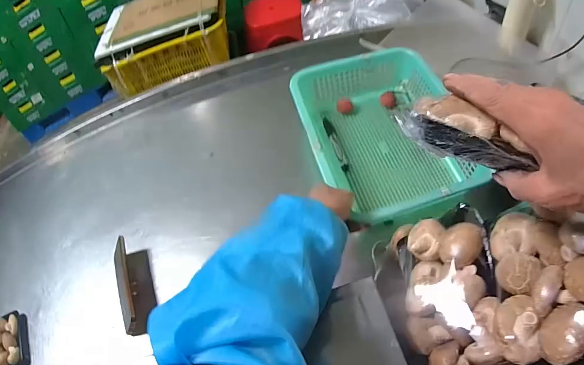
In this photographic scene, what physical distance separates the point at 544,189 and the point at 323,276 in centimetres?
22.2

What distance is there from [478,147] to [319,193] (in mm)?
268

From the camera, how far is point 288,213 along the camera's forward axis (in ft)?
1.313

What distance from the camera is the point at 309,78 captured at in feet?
2.295

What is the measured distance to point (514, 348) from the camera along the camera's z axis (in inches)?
9.72

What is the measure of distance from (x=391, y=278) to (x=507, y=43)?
0.655 meters

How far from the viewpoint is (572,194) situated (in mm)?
182

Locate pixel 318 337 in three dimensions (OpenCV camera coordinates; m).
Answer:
(0.027, 0.187, 0.420)

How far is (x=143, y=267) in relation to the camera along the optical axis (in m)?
0.627

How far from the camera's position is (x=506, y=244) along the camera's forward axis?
1.029 ft

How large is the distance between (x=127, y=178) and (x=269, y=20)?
45.20 inches

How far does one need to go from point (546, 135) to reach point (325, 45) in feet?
2.359

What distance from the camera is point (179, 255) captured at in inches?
25.74

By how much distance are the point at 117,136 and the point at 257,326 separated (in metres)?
0.671

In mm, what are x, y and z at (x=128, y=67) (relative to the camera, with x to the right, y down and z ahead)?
(-725, -496, 1431)

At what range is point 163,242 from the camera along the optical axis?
66.6 cm

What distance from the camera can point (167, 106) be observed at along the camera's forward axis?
31.44 inches

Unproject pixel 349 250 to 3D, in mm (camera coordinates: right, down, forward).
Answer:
(94, 112, 598)
